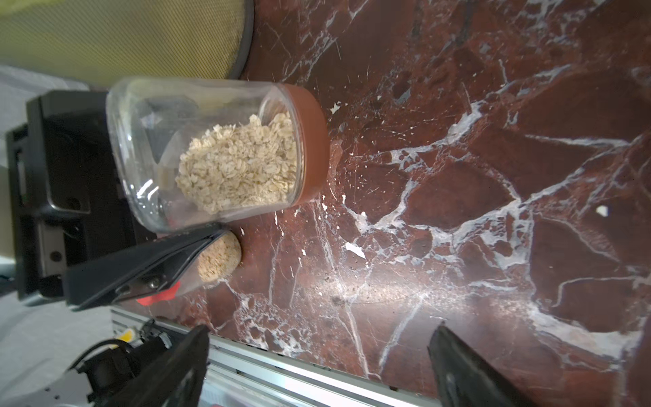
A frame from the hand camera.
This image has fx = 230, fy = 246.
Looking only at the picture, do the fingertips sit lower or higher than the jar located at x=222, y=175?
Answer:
Lower.
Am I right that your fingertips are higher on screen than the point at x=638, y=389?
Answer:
Yep.
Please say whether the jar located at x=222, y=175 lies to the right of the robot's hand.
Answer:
nope
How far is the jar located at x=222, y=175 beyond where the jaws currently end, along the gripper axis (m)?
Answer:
Approximately 0.058 metres.
